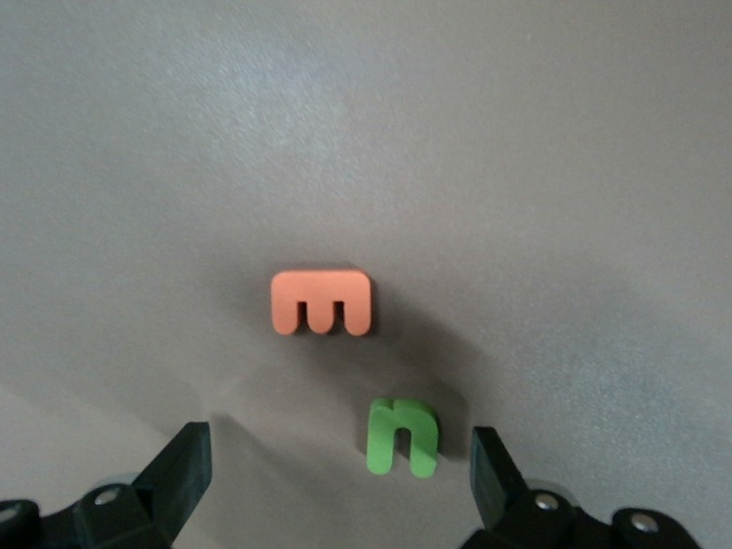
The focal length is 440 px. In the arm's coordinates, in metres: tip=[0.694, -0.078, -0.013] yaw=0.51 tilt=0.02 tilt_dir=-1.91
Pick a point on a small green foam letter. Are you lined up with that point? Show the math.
Small green foam letter: pixel (381, 439)
Going straight down, the gripper lands at: (341, 447)
Error right in the picture ~ 0.015 m
Error up in the picture ~ 0.010 m
Picture right, in the arm's axes = (cos(yaw), sin(yaw)) = (cos(0.51), sin(0.51)) = (0.873, 0.488)
Picture up, in the arm's axes = (-sin(yaw), cos(yaw)) = (-0.488, 0.873)
Move = error right * picture right + error up * picture up = 0.015 * (0.873, 0.488) + 0.010 * (-0.488, 0.873) = (0.008, 0.016) m
Goal = tip + move = (0.694, -0.078) + (0.008, 0.016) = (0.702, -0.062) m
Distance to move = sqrt(0.008**2 + 0.016**2) = 0.018 m
Lined up (within 0.02 m)? 0.018 < 0.02, so yes
